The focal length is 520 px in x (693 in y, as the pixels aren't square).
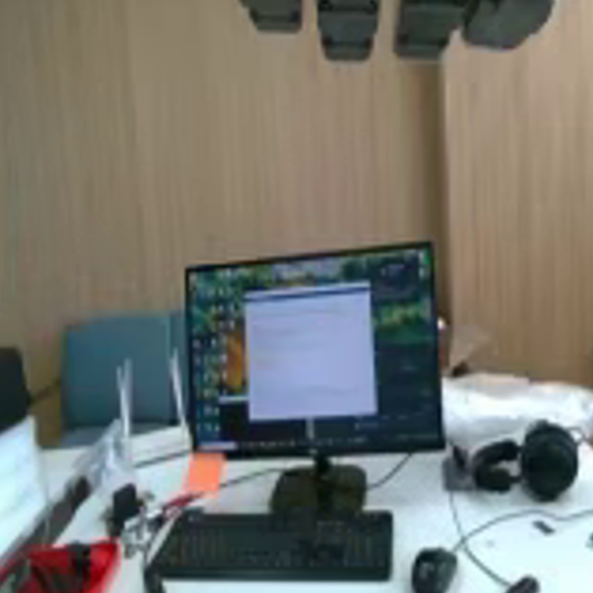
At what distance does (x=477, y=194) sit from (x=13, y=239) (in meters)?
2.394

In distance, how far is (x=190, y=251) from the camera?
2.737m

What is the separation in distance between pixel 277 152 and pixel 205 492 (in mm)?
1712

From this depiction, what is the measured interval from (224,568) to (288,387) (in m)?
0.300

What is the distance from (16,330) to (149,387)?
0.825m

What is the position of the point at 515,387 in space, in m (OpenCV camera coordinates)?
(0.509, 0.158, 1.185)

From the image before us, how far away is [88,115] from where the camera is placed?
268.8 cm

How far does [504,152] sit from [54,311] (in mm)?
2391

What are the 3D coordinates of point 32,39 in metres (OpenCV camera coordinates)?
(-1.355, -0.995, 2.662)

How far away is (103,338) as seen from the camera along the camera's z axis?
2.630 metres

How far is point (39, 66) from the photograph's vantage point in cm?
267.3

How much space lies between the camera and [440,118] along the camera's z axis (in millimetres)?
2526

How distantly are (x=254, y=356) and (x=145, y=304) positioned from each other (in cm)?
180.1

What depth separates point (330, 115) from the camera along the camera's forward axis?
261.8cm

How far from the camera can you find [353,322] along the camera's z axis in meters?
1.078

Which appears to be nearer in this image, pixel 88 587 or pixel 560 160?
pixel 88 587

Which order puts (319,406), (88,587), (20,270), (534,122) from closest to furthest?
1. (88,587)
2. (319,406)
3. (534,122)
4. (20,270)

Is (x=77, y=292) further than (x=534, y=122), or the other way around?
(x=77, y=292)

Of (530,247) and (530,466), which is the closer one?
(530,466)

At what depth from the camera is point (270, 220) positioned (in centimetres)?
269.5

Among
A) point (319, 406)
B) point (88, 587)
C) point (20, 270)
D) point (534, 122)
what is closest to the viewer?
point (88, 587)

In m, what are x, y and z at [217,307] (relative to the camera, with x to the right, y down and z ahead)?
(-0.172, 0.017, 1.143)

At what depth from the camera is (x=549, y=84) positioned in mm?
2421
